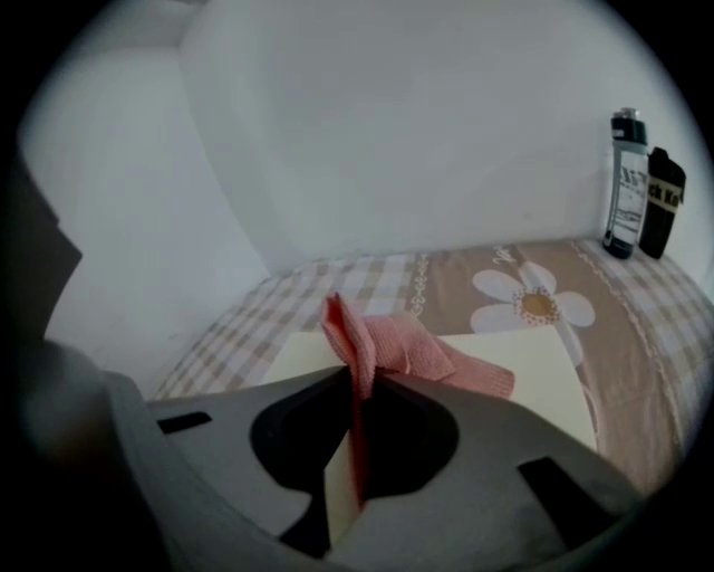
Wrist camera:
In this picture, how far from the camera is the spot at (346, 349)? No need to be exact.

Estimated at 4 inches.

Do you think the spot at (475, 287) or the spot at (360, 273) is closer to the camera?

The spot at (475, 287) is closer.

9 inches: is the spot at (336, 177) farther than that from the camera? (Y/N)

Y.

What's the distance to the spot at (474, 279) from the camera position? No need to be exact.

Maybe 9 inches.

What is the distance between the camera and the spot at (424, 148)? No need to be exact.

About 9 inches from the camera.

